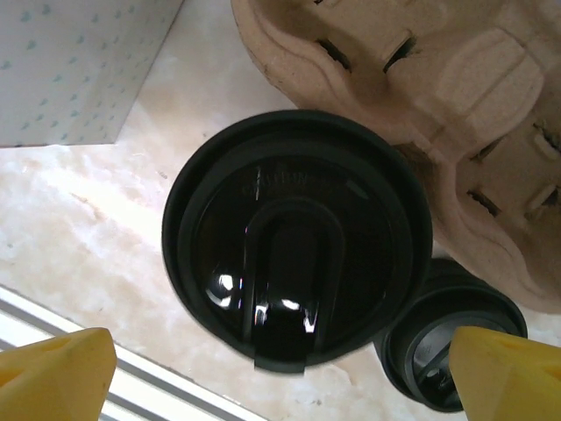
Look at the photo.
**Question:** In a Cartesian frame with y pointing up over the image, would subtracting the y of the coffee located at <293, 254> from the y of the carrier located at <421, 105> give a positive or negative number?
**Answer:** Positive

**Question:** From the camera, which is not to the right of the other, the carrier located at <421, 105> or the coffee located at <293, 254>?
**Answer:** The coffee

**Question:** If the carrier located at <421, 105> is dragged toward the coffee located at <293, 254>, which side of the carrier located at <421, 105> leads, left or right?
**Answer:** Left

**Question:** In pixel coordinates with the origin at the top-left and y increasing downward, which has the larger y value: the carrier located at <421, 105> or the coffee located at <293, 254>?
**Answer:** The coffee

